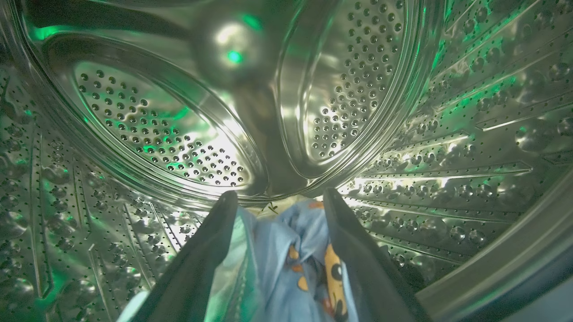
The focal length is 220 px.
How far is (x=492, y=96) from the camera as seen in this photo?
0.21m

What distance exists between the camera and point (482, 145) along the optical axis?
0.22 meters

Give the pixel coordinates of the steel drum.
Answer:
(157, 134)

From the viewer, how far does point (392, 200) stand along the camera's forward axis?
29.6cm

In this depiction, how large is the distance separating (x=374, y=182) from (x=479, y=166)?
137 millimetres

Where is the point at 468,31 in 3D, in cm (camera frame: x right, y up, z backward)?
(20.3, 13.7, -23.4)

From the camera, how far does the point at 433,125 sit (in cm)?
27.7

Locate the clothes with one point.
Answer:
[295, 264]

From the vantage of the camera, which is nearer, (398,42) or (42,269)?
(42,269)

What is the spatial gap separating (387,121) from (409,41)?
0.364ft

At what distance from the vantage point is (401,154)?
0.31 meters

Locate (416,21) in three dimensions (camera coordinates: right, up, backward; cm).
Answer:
(16.8, 17.2, -27.5)

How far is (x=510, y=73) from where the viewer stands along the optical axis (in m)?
0.20

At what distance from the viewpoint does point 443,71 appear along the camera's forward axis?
271mm

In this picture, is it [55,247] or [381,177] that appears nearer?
[55,247]

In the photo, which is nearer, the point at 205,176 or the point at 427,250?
the point at 427,250

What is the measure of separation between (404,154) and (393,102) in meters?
0.08

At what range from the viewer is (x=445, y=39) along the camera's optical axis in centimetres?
26.3

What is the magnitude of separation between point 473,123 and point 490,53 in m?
0.07
